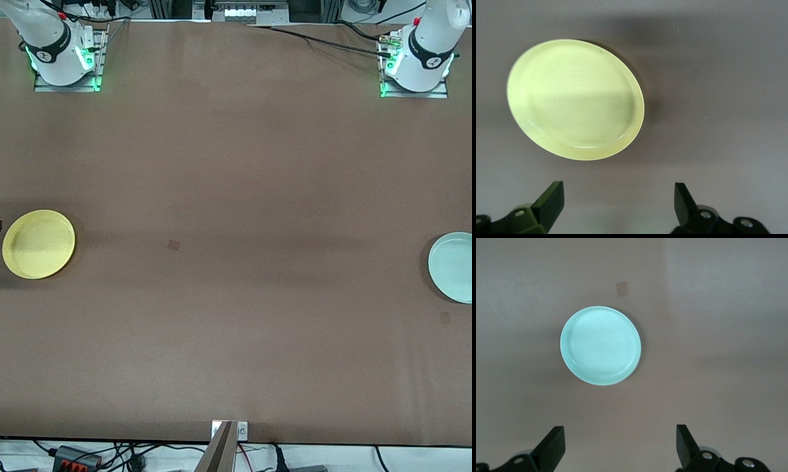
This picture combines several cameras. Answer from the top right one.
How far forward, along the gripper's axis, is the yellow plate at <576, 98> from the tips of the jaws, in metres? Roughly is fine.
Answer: About 0.12m.
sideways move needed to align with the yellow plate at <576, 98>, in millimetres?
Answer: Best guess: 69mm left.
